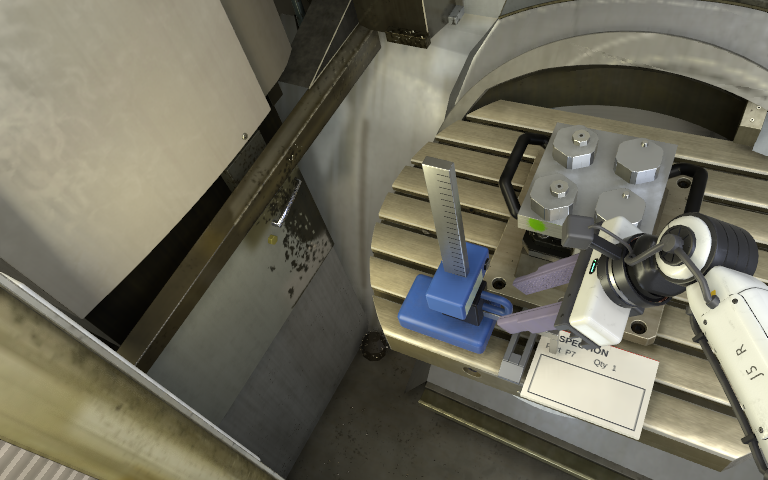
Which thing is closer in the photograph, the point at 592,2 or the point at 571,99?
the point at 592,2

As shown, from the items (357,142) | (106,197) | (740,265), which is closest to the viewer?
(740,265)

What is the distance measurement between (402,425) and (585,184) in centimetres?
82.1

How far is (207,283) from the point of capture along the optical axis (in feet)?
2.933

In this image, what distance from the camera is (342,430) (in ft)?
4.664

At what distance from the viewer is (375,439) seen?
139.5 cm

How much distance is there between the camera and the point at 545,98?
3.714 ft

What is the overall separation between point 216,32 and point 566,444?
36.73 inches

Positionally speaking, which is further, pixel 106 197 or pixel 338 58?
pixel 338 58

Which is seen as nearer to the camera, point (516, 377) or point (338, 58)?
point (516, 377)

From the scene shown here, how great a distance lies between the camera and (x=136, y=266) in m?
0.863

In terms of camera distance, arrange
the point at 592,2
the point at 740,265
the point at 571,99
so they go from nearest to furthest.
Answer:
the point at 740,265 → the point at 592,2 → the point at 571,99

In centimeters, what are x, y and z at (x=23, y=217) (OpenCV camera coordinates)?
(-39.7, -2.5, 66.7)

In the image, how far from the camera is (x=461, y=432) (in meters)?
1.366

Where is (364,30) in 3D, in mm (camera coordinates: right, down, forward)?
(-35, -374, 1083)

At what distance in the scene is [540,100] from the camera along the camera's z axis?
1.135 metres

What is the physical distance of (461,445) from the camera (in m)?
1.351

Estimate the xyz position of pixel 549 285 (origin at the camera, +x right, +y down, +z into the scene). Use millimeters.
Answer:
(196, 54, 719)

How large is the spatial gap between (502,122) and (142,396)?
81.8 cm

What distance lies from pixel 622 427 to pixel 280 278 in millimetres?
613

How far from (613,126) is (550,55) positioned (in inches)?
6.30

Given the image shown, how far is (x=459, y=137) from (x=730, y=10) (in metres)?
0.451

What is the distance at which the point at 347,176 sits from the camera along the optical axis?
1383mm
